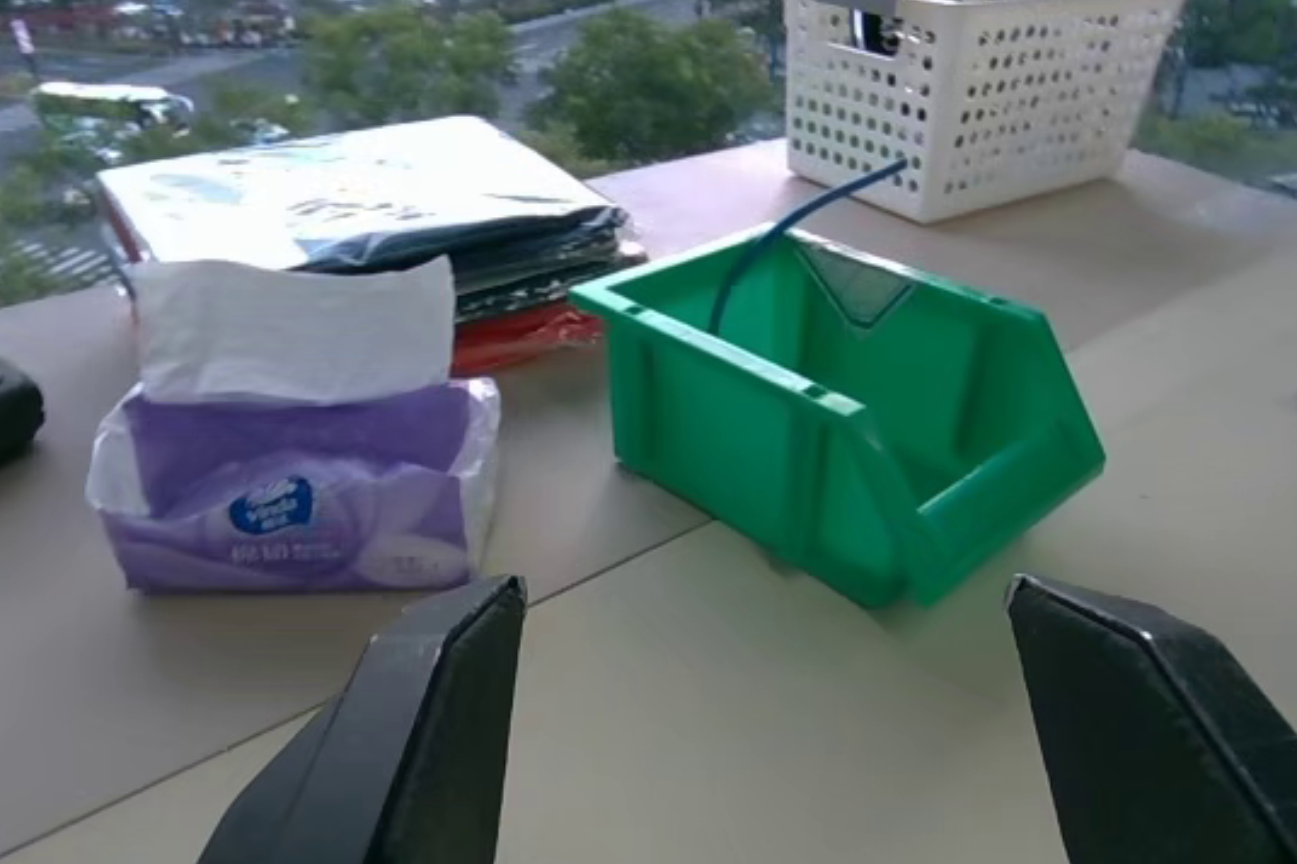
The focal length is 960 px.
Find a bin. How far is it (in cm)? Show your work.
Location: (765, 422)
Opposite edges: (608, 343), (1065, 496)
Span in pixels = √((1065 - 608)² + (496 - 343)²) = 482 px
True span ≈ 16.9 cm
Depth = focal length · true span / span in pixels = 960 · 16.9 / 482 = 33.7 cm
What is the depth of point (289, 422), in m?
0.308
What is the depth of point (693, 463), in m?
0.352
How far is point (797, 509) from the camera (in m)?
0.316
